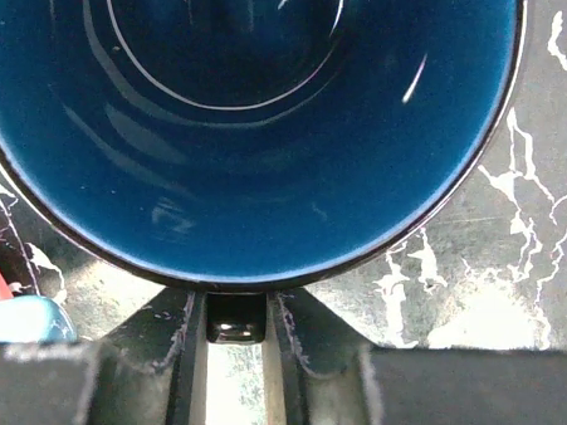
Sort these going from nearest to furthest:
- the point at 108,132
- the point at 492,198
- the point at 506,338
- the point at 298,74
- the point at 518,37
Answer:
the point at 518,37, the point at 108,132, the point at 298,74, the point at 492,198, the point at 506,338

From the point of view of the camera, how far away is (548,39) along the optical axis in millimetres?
164

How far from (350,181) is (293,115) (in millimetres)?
41

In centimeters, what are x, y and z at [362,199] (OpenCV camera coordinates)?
(1.7, -0.3, 10.8)

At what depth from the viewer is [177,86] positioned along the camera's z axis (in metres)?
0.147

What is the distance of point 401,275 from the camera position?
20.5 cm

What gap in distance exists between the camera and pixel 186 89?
0.148 m

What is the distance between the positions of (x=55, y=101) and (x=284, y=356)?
0.074 meters

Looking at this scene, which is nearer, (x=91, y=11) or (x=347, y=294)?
(x=91, y=11)

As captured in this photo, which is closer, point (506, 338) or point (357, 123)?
point (357, 123)

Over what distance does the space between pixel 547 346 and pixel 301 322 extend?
0.181 m

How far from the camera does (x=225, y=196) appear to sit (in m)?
0.120

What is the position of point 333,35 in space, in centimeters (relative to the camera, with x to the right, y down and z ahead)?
(1.5, -5.3, 14.6)

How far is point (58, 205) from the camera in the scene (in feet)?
0.291

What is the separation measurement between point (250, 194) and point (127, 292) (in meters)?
0.105

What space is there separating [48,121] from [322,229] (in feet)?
0.203

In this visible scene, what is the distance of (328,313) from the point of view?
0.313 ft

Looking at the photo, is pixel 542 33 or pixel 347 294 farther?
pixel 347 294

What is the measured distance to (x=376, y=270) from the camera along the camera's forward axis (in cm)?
20.3

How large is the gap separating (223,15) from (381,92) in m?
0.055

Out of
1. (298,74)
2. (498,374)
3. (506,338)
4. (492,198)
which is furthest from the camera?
(506,338)

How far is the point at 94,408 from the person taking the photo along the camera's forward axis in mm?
39

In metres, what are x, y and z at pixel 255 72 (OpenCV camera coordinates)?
(-0.009, -0.044, 0.151)
